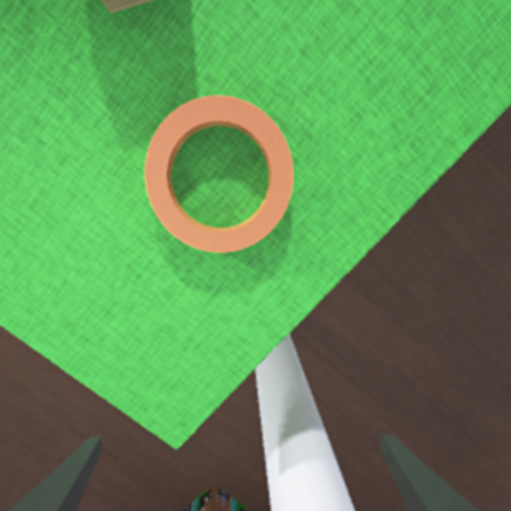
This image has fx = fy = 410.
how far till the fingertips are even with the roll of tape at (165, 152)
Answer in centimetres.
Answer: ~20.5 centimetres.
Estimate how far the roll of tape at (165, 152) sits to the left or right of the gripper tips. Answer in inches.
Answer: Left: 2.1 inches.
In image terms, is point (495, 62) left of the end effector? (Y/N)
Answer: N.
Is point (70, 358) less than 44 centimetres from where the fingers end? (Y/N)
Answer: Y.
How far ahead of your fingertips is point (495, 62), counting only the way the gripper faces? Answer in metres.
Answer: ~0.234 metres.
